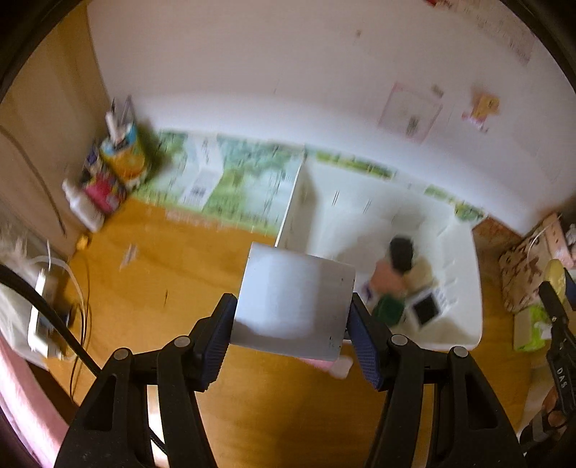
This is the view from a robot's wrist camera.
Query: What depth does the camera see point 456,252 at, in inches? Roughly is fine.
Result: Around 12 in
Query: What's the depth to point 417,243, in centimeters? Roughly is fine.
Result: Around 37 cm
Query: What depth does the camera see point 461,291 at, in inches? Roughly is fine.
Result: Around 11 in
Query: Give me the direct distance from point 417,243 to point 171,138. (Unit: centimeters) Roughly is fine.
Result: Around 52 cm
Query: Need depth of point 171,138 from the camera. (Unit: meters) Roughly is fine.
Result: Around 0.36 m
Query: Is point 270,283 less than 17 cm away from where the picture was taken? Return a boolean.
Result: True
